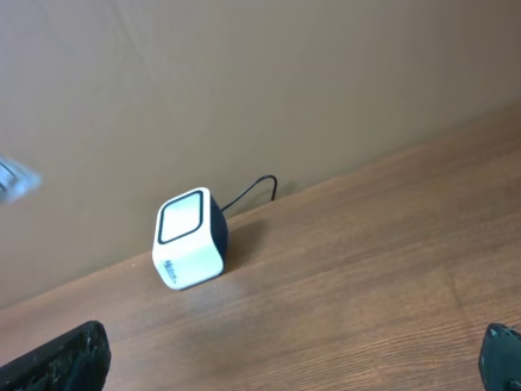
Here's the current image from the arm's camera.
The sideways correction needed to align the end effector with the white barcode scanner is 5.6 inches left.
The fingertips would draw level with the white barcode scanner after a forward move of 15.2 inches.
